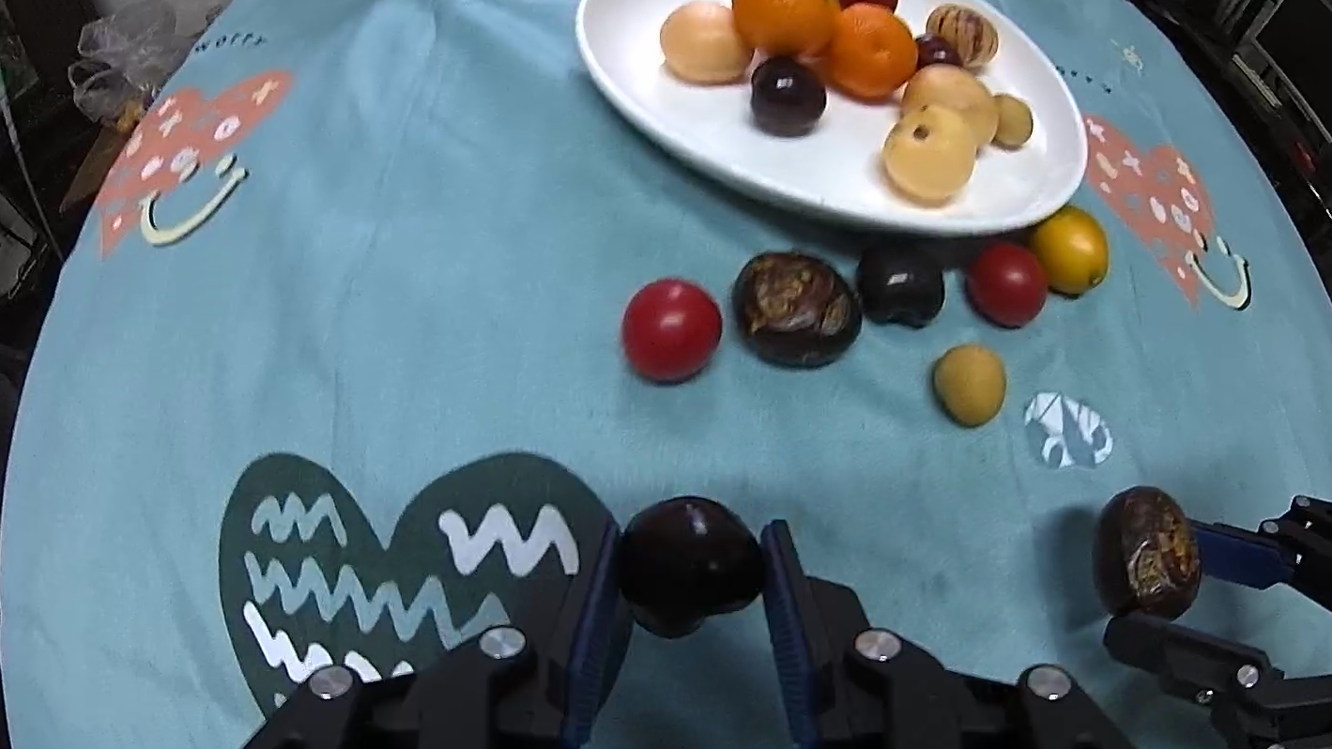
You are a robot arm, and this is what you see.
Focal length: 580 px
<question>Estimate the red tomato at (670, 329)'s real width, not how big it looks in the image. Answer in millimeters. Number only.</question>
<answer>31</answer>
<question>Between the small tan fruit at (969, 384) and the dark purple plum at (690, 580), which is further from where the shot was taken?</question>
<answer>small tan fruit</answer>
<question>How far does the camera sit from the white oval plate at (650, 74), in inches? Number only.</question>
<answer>9.2</answer>
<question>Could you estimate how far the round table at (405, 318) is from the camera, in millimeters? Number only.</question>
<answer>183</answer>
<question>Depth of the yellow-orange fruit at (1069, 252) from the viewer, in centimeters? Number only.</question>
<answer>19.0</answer>
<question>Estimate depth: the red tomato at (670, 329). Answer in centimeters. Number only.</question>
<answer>16.8</answer>
